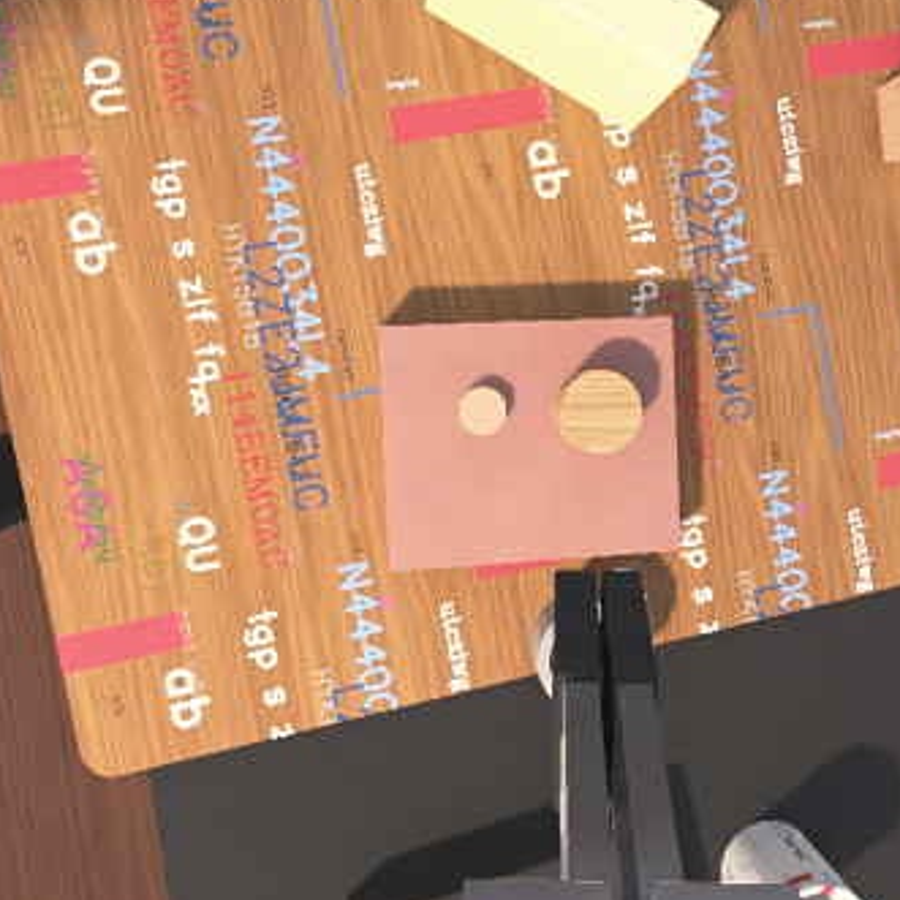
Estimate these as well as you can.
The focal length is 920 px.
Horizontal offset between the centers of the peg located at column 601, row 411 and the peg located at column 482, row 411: 4 centimetres
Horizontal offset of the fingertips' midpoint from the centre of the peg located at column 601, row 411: 5 centimetres
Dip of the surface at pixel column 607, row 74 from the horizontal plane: 90 degrees
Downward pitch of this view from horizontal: 83 degrees
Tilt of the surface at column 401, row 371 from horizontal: 0 degrees
